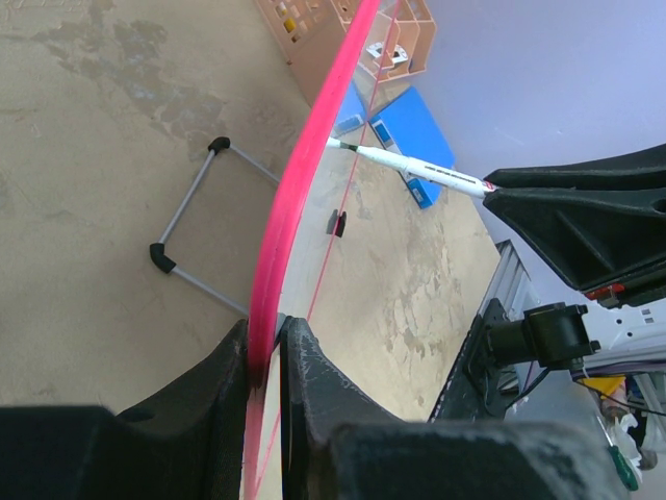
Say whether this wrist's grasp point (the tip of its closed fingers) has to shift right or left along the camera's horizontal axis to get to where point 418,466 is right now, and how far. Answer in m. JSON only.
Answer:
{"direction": "right", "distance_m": 0.026}

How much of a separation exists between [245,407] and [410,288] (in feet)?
1.699

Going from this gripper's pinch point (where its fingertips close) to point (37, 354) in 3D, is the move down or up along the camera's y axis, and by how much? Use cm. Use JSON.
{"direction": "down", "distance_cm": 3.8}

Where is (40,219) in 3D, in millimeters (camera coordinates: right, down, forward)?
(-198, -21, 285)

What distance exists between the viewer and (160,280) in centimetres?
33.9

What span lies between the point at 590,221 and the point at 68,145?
0.347 meters

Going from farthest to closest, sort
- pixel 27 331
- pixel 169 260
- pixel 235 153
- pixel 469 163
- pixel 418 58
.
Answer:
pixel 469 163 > pixel 418 58 > pixel 235 153 > pixel 169 260 > pixel 27 331

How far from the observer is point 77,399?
26.9 cm

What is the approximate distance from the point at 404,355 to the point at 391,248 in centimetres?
14.2

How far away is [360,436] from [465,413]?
2.062 feet

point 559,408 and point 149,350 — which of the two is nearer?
point 149,350

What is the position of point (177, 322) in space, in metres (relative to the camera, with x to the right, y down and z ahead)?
(-0.121, 0.056, 0.338)

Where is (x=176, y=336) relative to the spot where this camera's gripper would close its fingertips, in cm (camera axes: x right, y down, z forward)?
(-10.1, 4.0, 18.8)

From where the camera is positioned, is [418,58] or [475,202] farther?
[475,202]

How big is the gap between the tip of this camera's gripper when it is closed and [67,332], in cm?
20.3

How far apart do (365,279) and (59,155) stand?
1.142ft

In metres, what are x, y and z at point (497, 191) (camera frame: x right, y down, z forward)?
(0.091, -0.033, 0.257)

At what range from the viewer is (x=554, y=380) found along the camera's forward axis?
0.838 meters

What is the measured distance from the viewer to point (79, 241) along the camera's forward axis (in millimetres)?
301

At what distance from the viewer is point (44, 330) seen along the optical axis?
26.7 centimetres

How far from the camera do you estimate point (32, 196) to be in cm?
28.6

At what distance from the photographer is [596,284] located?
26.9cm

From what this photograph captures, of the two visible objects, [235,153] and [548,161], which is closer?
[235,153]

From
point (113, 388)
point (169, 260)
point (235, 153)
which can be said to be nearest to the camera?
point (113, 388)

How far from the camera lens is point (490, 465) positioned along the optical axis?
32 mm

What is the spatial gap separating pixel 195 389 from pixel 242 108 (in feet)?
1.415

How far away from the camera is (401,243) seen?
0.630 meters
